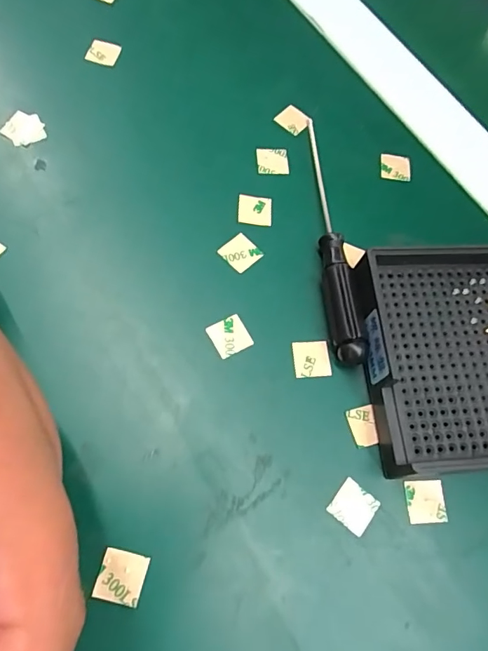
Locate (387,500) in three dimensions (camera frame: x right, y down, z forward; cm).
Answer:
(5.5, 6.7, 17.6)

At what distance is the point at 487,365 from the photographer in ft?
0.62

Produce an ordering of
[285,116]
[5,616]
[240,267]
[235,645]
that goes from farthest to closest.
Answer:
1. [285,116]
2. [240,267]
3. [235,645]
4. [5,616]

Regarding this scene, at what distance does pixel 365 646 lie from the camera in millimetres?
157

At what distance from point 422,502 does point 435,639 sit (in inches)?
1.75

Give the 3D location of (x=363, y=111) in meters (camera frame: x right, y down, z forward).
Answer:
(0.064, -0.115, 0.249)

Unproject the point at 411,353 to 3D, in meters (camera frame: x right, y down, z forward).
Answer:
(0.068, 0.011, 0.187)

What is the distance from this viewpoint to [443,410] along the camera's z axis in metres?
0.18

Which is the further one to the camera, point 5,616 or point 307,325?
point 307,325

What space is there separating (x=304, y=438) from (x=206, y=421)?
39 mm

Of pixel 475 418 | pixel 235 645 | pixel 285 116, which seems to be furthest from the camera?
pixel 285 116

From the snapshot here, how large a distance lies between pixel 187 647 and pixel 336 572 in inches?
2.20

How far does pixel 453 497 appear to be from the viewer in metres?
0.18

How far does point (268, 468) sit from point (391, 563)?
0.06 meters

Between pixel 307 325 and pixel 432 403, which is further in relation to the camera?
pixel 307 325

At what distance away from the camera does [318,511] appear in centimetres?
17.3

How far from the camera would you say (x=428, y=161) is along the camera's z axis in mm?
242

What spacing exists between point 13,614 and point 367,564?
0.12 meters

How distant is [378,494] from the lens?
0.18 metres

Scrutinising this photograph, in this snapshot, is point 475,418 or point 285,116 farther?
point 285,116

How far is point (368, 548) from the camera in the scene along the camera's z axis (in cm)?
16.8

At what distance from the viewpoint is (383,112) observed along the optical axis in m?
0.25

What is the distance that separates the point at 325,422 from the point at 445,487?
0.05 metres
